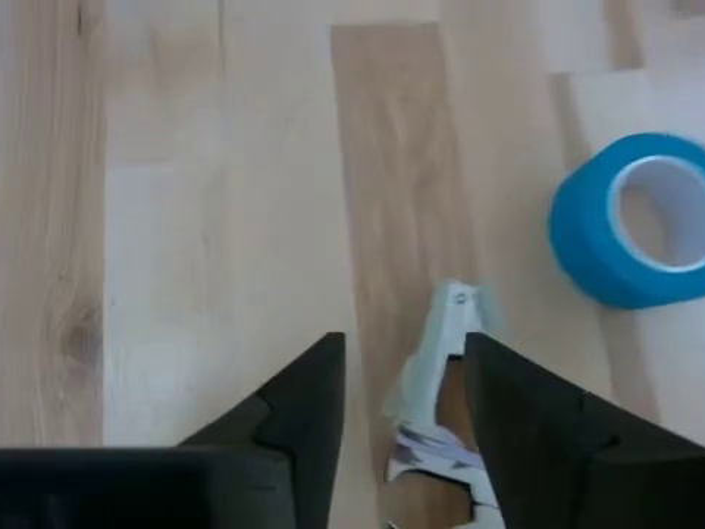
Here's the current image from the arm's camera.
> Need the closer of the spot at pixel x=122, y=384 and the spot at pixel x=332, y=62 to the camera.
spot at pixel x=122, y=384
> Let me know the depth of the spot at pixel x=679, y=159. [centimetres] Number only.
16.5
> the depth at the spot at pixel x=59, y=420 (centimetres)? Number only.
15.7
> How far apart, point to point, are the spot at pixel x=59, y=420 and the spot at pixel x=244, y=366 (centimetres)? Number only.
6.2
